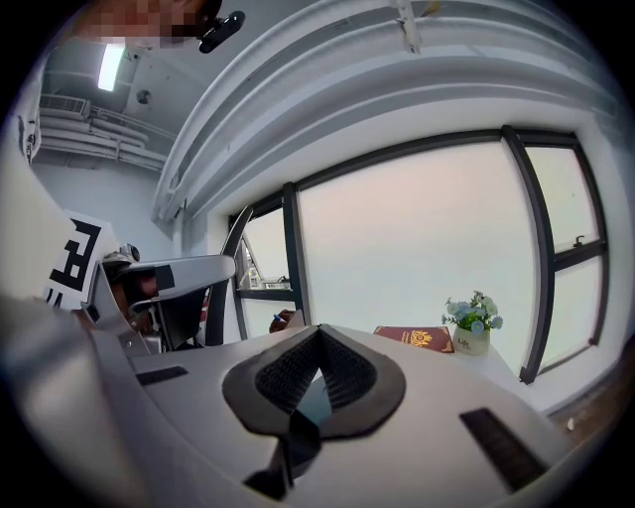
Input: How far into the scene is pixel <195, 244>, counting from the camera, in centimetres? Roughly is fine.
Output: About 153 centimetres.
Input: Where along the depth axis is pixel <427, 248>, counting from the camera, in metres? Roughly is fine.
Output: About 0.75 metres.
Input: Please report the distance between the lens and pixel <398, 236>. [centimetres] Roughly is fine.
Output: About 83 centimetres.
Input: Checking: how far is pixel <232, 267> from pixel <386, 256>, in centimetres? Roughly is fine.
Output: About 87 centimetres.
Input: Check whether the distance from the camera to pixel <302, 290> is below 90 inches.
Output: Yes.
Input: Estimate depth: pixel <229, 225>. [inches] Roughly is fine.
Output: About 61 inches.
